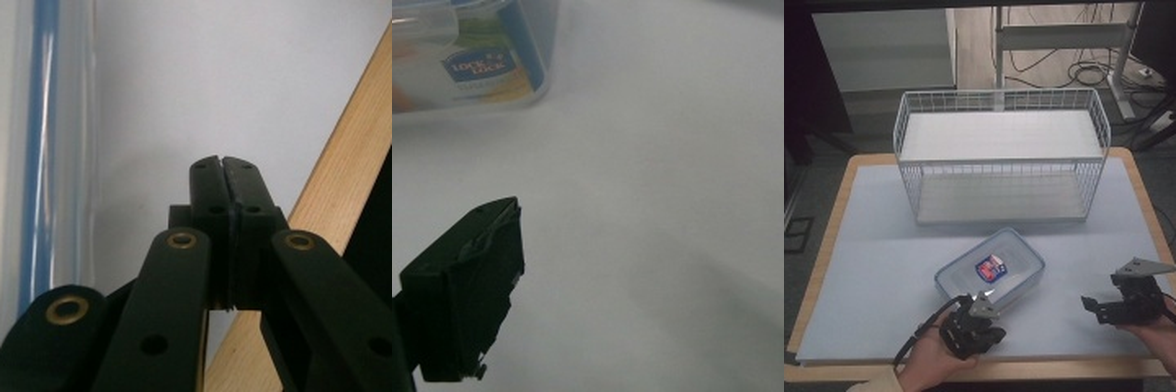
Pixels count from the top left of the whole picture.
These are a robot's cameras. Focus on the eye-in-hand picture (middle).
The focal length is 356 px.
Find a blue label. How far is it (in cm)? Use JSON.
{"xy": [484, 67], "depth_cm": 16.5}
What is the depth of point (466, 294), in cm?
6.7
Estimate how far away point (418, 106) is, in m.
0.181
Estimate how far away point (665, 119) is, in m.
0.175
